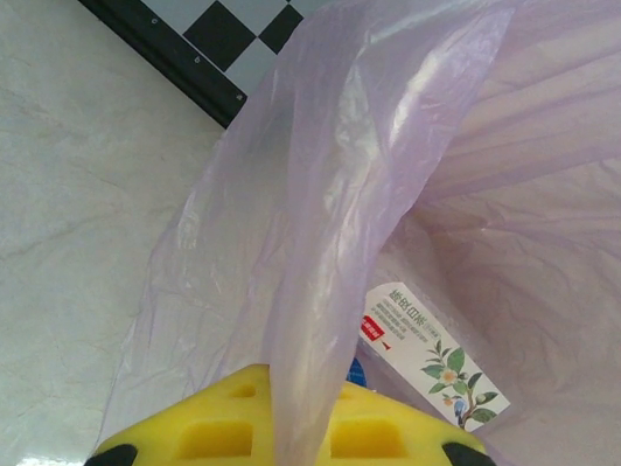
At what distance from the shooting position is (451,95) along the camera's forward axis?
0.299 ft

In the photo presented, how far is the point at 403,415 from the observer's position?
7.2 centimetres

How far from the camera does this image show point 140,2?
0.311 meters

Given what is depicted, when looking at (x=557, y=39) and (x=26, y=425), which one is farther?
(x=26, y=425)

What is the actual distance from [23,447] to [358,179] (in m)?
0.348

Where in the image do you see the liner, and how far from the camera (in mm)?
[479,150], 242 mm

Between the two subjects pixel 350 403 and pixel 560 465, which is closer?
pixel 350 403

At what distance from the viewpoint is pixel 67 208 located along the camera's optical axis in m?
0.325

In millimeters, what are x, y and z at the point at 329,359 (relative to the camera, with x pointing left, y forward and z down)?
(-3, 72, 20)

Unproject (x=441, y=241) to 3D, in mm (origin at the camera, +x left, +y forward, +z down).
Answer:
(-92, 329, 6)

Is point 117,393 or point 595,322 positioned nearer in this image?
point 595,322

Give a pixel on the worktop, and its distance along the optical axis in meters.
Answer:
[25,233], 0.314 meters

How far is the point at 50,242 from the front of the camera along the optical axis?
0.320m

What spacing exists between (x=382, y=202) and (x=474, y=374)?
10.17 inches

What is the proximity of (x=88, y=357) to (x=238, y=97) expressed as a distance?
8.64 inches

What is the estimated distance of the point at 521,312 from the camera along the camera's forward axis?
0.987ft

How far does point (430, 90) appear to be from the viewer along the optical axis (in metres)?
0.087

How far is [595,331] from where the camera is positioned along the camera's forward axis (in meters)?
0.273

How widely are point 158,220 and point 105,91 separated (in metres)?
0.106
